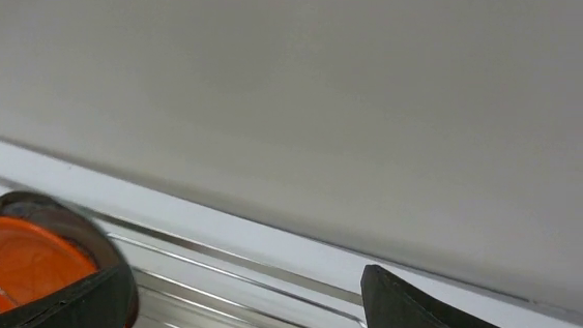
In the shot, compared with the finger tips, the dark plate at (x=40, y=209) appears higher.
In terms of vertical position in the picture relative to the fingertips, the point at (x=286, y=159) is further up.
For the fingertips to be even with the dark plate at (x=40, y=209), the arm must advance 11 centimetres.
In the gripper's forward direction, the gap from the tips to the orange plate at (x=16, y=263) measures 9 centimetres.
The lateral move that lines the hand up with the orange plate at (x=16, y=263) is 18 centimetres to the left.
